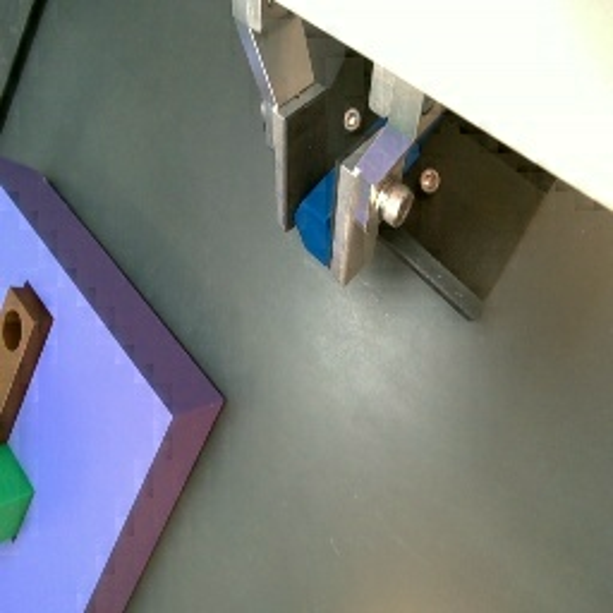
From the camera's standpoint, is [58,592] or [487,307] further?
[58,592]

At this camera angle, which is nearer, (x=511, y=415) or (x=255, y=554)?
(x=511, y=415)

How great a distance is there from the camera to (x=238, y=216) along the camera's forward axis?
0.815 feet

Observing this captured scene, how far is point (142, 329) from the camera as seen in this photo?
0.785 feet

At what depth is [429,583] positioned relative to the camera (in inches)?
7.84

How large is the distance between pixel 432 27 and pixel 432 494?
0.180 meters

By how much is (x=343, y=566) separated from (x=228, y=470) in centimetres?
8.4

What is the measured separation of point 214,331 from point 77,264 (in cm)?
9.5

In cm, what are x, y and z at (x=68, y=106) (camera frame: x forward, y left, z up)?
(31.1, 19.3, 12.7)

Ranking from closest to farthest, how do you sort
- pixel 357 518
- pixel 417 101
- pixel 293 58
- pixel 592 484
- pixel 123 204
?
pixel 417 101
pixel 293 58
pixel 592 484
pixel 357 518
pixel 123 204

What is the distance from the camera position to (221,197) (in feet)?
0.831

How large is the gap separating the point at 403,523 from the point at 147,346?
0.552ft

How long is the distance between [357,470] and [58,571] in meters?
0.186

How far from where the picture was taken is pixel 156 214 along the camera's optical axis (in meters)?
0.273

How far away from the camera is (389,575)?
8.14 inches

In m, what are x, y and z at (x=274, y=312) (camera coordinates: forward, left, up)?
(0.237, 0.016, -0.002)

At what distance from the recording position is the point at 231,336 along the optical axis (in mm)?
248

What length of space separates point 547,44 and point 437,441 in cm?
16.9

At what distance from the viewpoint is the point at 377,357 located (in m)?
0.213

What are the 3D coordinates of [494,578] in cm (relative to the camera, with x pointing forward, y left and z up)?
(18.8, -9.9, -10.2)

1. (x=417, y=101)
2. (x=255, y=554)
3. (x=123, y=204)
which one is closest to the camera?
(x=417, y=101)

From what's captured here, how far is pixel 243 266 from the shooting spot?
24.6cm

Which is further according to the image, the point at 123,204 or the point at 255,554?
the point at 123,204
